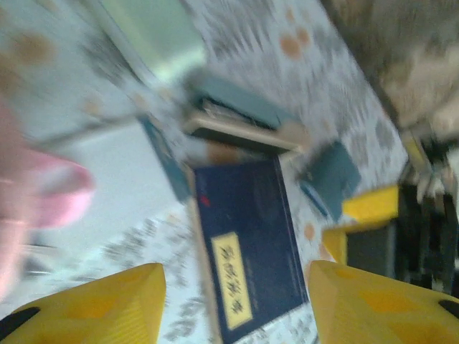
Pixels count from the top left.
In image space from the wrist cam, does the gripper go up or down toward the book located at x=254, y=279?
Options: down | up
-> down
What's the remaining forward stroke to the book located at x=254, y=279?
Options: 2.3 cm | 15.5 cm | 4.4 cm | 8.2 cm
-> 15.5 cm
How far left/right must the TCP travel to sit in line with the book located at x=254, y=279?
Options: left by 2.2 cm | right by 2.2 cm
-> right by 2.2 cm
